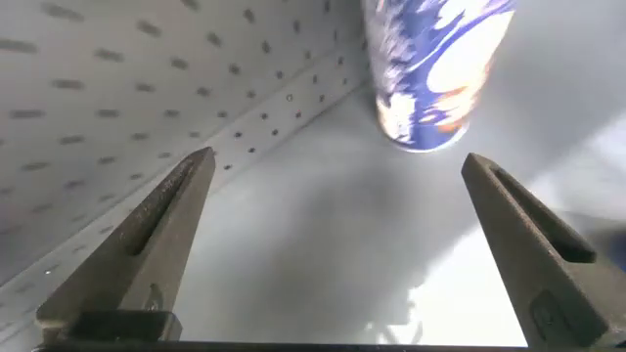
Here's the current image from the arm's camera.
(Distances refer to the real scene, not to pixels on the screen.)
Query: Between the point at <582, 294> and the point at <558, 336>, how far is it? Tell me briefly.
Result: Roughly 1.5 centimeters.
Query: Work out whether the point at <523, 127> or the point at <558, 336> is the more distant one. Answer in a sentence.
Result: The point at <523, 127> sits farther back.
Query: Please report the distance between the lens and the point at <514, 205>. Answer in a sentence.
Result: The depth is 9.5 centimeters.
